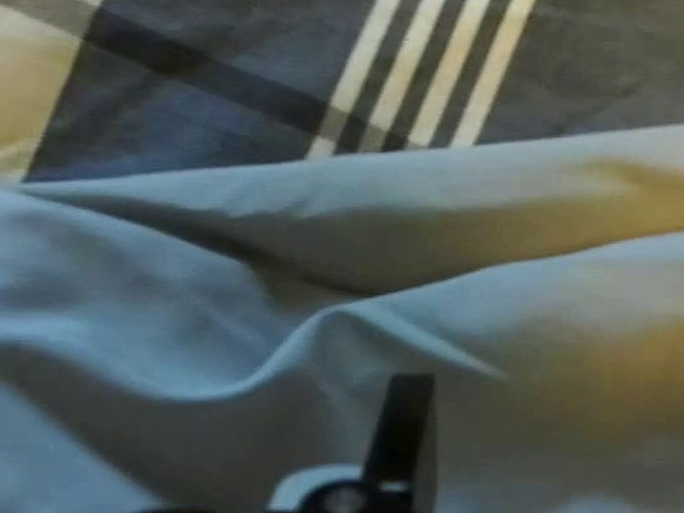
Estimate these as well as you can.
The z-distance from the camera to the cloth @ (x=102, y=464) is 20.3 cm.
From where the picture was taken, pixel (x=425, y=504) is about 13.8 cm away.
Pixel (x=347, y=405) is at a depth of 21.0 cm.
In camera coordinates, pixel (x=67, y=452) has a depth of 20.3 cm.
Going straight from pixel (x=347, y=405) to the cloth @ (x=102, y=464) covers 5.1 cm.
Relative to the camera, pixel (x=303, y=49) sits at a depth of 24.9 cm.
